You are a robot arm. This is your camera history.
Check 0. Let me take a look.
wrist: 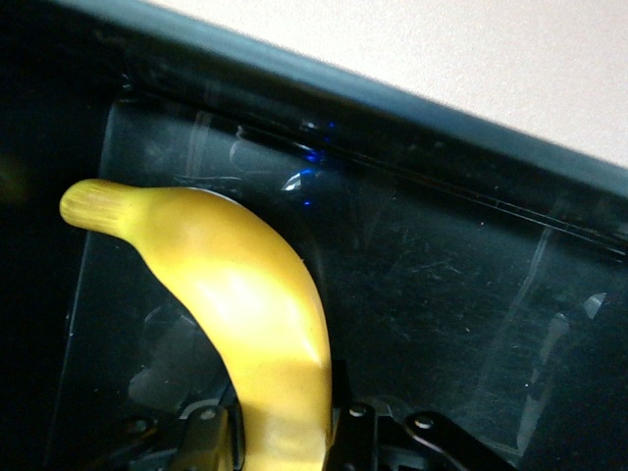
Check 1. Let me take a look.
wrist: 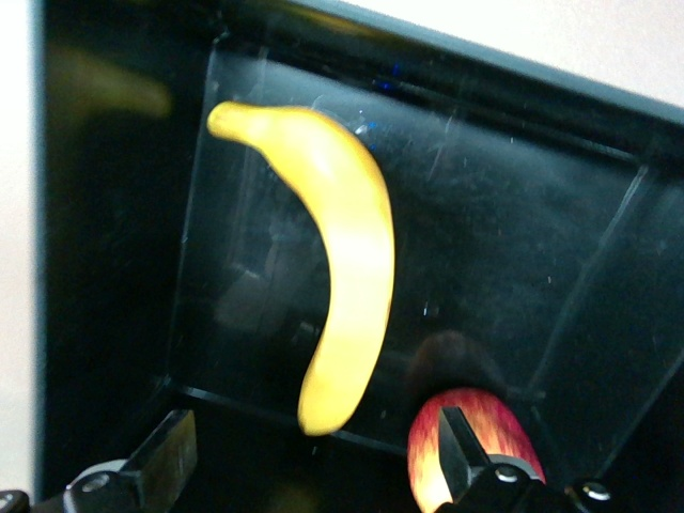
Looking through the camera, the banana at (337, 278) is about 19.8 centimetres away.
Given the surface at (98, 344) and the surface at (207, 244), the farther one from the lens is the surface at (207, 244).
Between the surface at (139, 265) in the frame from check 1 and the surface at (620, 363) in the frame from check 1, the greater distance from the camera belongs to the surface at (620, 363) in the frame from check 1.
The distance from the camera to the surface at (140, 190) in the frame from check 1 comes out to 18.2 centimetres.
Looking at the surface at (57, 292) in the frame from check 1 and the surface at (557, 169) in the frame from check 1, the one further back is the surface at (557, 169) in the frame from check 1.
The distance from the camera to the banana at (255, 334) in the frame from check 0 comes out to 11.5 centimetres.
